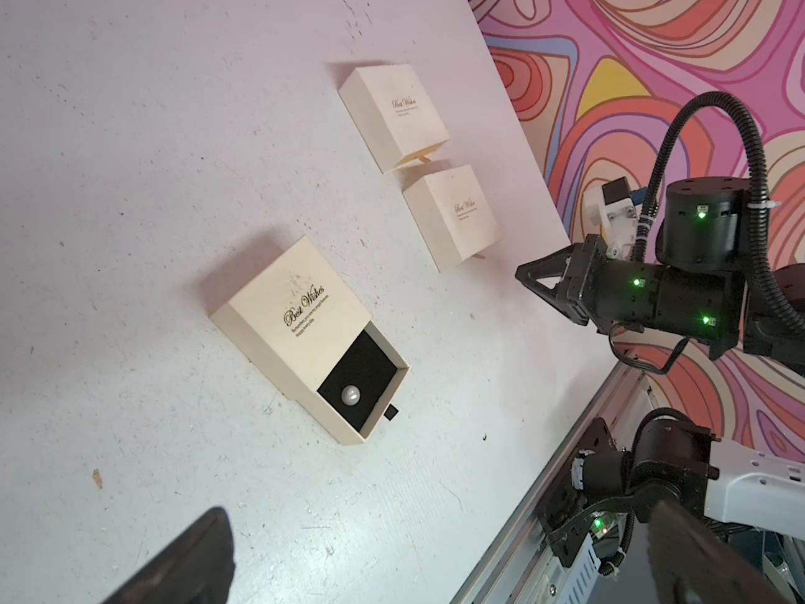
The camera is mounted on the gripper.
Operator: Check: the box near (x=293, y=319) lies to the left of the end effector?
Robot: yes
Operator: After going 8.7 centimetres forward, am I still short of the box near (x=293, y=319)?
Robot: yes
